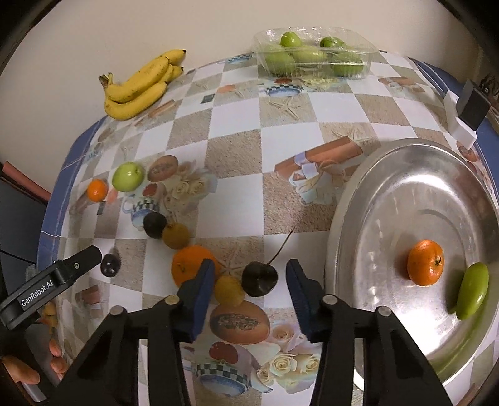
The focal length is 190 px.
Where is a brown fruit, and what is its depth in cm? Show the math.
Pixel: (176, 235)
Edges: (172, 249), (180, 223)
Span in the image = sqrt((180 - 172)^2 + (249 - 223)^2) = 27 px
Physical span: about 2.5 cm
Depth = focal length * physical span / span in the image = 190 * 2.5 / 27 = 17.6 cm
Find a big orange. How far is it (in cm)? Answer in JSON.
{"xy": [190, 265], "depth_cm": 13.8}
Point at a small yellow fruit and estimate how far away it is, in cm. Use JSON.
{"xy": [228, 290], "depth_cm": 13.6}
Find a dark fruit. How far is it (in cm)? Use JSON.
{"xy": [154, 225], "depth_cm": 17.9}
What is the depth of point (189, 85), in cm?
30.2
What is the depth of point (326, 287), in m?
0.11
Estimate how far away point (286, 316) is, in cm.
13.7
